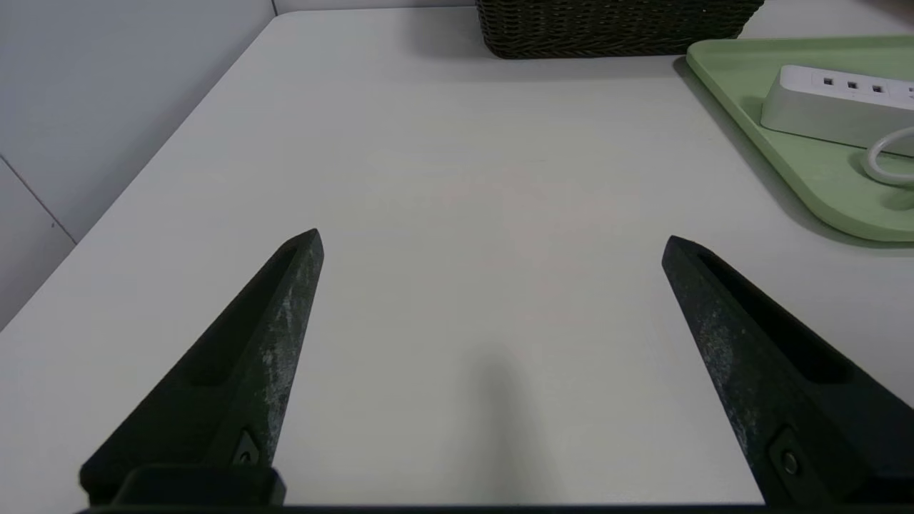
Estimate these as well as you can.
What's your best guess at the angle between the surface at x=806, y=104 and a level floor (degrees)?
about 86 degrees
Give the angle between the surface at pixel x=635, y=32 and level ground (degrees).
about 74 degrees
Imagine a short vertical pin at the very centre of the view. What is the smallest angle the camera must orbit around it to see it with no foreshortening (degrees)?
about 45 degrees
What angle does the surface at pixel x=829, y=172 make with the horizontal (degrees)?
about 0 degrees
